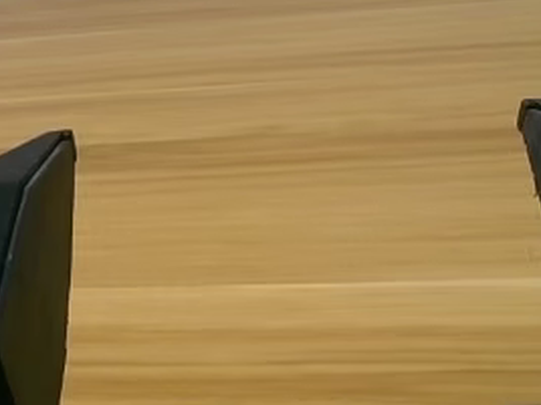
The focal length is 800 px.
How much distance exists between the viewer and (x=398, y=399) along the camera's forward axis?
0.266m

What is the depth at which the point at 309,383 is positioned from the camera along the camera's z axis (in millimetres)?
275

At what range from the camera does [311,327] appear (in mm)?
300

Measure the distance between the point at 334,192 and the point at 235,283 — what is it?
3.32 inches

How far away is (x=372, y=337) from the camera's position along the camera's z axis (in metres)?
0.294

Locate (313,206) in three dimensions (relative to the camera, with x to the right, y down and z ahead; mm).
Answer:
(20, 1, 376)

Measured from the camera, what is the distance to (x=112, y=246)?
0.355m

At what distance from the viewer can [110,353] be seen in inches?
11.46

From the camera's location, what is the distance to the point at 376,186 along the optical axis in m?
0.391

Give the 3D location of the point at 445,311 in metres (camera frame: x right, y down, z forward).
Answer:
(0.064, 0.039, 0.306)

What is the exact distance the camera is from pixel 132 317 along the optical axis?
0.308m

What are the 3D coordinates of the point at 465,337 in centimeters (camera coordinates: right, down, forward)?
(6.8, 4.7, 29.3)

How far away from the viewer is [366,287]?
1.053 feet
